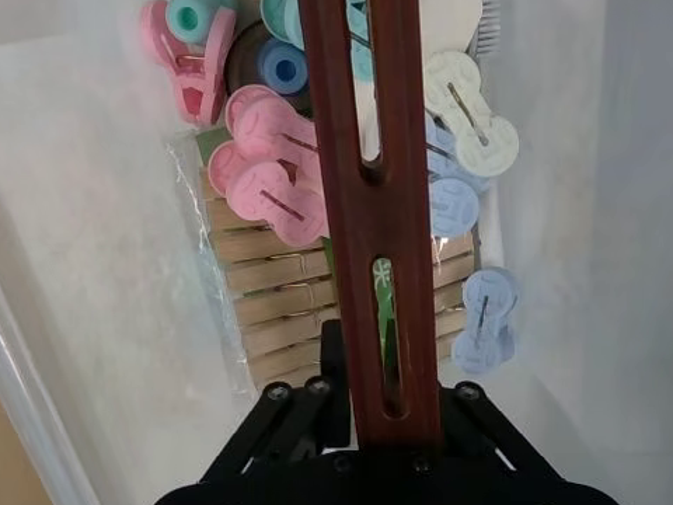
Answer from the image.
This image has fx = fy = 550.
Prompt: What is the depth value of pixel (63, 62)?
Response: 24.6 cm.

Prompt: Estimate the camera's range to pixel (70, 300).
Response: 30.2 cm.

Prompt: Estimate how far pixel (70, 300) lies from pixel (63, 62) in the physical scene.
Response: 12.8 cm.

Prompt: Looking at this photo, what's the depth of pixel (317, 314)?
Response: 25.8 cm.

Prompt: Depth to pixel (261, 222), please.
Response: 23.9 cm.

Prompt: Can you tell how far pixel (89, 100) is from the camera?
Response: 25.2 cm.

